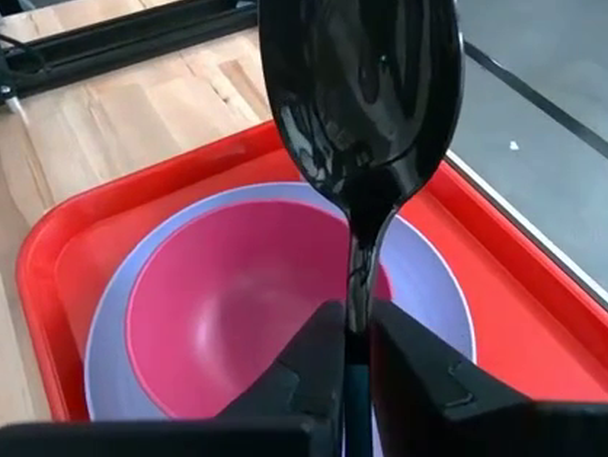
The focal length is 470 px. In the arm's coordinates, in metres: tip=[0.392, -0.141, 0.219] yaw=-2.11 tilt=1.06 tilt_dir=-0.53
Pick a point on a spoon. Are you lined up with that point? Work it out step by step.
Spoon: pixel (362, 48)
Going straight down, the gripper lands at: (352, 316)
Gap right in the picture ≈ 0.002 m
Gap up in the picture ≈ 0.033 m
Picture right, in the arm's axes = (cos(yaw), sin(yaw)) = (cos(-2.11), sin(-2.11)) = (-0.513, -0.858)
Picture up, in the arm's axes = (-sin(yaw), cos(yaw)) = (0.858, -0.513)
Move = gap right × picture right + gap up × picture up = 0.002 × (-0.513, -0.858) + 0.033 × (0.858, -0.513) = (0.027, -0.019) m
Target = tip + move = (0.392, -0.141) + (0.027, -0.019) = (0.419, -0.160) m
Distance to move = √(0.027² + (-0.019)²) = 0.033 m
Lined up (within 0.02 m)? 0.033 ≥ 0.02, so no
